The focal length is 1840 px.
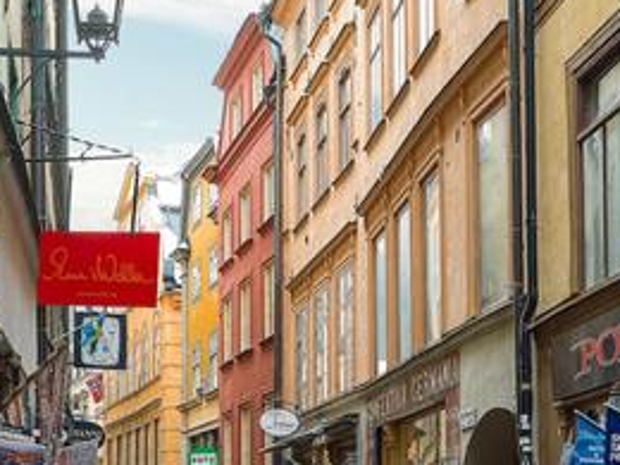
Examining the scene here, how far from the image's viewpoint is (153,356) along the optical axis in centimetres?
6438

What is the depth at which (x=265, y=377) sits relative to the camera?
44.1 m

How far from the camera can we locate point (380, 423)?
2990 centimetres

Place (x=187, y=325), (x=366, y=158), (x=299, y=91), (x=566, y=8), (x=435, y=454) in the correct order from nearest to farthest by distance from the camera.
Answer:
(x=566, y=8) → (x=435, y=454) → (x=366, y=158) → (x=299, y=91) → (x=187, y=325)

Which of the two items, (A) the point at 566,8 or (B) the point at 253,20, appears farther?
(B) the point at 253,20

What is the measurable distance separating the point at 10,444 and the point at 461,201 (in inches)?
607

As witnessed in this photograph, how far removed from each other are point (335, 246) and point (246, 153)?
14229 millimetres

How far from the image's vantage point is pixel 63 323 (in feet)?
86.7

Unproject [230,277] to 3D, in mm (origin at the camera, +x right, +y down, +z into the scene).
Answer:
(-2220, 1260, 51043)

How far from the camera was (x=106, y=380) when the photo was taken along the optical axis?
76.2 meters

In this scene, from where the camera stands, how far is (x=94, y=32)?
13.7 meters

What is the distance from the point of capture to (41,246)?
17406 millimetres

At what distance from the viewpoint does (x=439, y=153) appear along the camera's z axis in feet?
84.4

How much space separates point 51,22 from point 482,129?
25.7ft

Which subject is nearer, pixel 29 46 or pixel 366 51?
pixel 29 46

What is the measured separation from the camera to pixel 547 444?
2027 centimetres

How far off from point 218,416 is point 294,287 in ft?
39.5

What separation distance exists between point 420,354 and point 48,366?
1395 centimetres

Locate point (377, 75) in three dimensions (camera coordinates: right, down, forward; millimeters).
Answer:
(1168, -2707, 31777)

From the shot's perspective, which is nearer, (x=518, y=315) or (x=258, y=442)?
(x=518, y=315)

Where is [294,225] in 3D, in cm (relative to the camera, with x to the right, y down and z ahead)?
(-34, -16, 4080)

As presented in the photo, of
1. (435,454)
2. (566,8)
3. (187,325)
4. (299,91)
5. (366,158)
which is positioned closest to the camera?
(566,8)

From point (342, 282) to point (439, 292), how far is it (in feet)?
30.2
